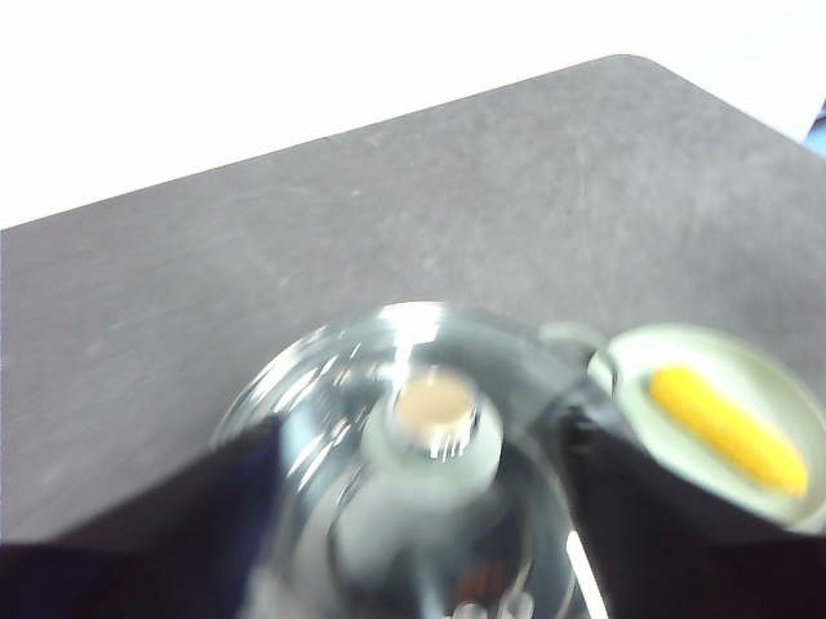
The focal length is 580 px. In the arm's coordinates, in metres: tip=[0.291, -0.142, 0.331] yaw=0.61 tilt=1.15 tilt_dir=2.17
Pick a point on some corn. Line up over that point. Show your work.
Corn: pixel (764, 454)
Going straight down, the gripper lands: below the picture
Error right in the picture ≈ 0.263 m
Error up in the picture ≈ 0.167 m
Picture right, in the arm's axes = (cos(yaw), sin(yaw)) = (cos(0.61), sin(0.61)) = (0.820, 0.573)
Picture up, in the arm's axes = (-sin(yaw), cos(yaw)) = (-0.573, 0.820)
Move = error right × picture right + error up × picture up = 0.263 × (0.820, 0.573) + 0.167 × (-0.573, 0.820) = (0.120, 0.288) m
Goal = tip + move = (0.291, -0.142) + (0.120, 0.288) = (0.411, 0.146) m
Length of the move = √(0.120² + 0.288²) = 0.312 m
Already lined up (within 0.02 m)? 0.312 ≥ 0.02, so no
